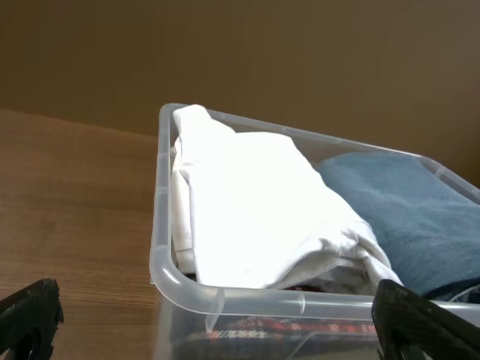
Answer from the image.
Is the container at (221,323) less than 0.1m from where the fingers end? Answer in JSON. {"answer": true}
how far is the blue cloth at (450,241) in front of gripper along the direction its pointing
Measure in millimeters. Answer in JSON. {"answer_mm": 144}
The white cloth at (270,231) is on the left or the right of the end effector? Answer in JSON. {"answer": "right"}
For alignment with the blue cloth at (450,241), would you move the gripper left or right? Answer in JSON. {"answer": "right"}
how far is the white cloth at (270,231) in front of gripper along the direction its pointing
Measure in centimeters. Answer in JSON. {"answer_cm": 11.5}
